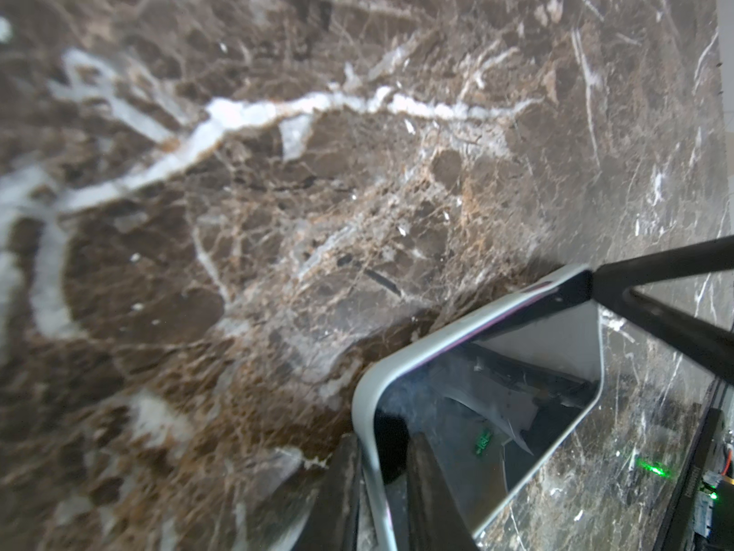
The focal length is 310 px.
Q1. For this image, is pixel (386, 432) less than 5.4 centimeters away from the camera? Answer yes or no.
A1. no

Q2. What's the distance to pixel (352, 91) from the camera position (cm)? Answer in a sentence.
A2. Pixel (352, 91) sits 9.5 centimeters from the camera.

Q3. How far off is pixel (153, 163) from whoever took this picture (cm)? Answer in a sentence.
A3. The depth of pixel (153, 163) is 7.2 centimeters.

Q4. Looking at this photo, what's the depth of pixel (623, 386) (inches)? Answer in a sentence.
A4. Relative to the camera, pixel (623, 386) sits at a depth of 8.2 inches.

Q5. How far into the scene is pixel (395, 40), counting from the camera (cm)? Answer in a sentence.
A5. From the viewpoint of this photo, pixel (395, 40) is 10.2 centimeters away.

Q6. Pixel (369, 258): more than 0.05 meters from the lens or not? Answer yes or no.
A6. yes

